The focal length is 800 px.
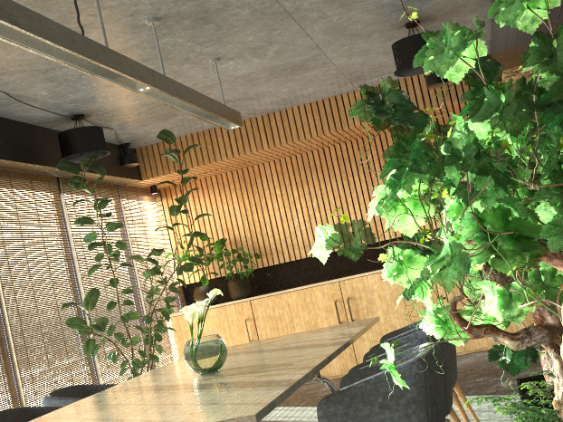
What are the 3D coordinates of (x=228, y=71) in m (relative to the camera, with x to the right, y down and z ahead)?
(-0.51, -1.34, 7.84)

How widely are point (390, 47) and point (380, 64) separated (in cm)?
65

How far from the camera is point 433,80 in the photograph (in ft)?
30.0

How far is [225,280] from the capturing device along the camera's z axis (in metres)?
11.7

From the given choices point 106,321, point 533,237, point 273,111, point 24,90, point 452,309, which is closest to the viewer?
point 533,237

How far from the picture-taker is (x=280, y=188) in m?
11.3

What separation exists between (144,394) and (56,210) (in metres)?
4.32

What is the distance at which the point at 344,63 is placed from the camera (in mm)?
8477

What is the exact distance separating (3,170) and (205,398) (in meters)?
4.74

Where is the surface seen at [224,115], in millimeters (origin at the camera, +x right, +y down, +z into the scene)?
(-484, -819, 6970)

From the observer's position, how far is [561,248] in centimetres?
130

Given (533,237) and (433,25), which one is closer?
(533,237)

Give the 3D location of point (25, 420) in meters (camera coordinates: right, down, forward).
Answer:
(-1.89, 1.55, 5.96)

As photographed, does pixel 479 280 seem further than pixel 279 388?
No

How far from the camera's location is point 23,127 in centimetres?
809

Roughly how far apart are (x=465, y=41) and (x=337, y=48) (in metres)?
6.52

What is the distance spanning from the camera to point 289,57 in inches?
306

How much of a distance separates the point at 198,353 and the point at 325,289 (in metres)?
5.33

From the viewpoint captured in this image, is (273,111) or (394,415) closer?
(394,415)

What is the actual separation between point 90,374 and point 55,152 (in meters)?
2.39

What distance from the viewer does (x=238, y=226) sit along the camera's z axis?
11.5m

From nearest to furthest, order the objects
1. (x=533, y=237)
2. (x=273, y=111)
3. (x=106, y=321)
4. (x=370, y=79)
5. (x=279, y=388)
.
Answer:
1. (x=533, y=237)
2. (x=279, y=388)
3. (x=106, y=321)
4. (x=370, y=79)
5. (x=273, y=111)

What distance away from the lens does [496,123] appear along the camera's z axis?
130 cm
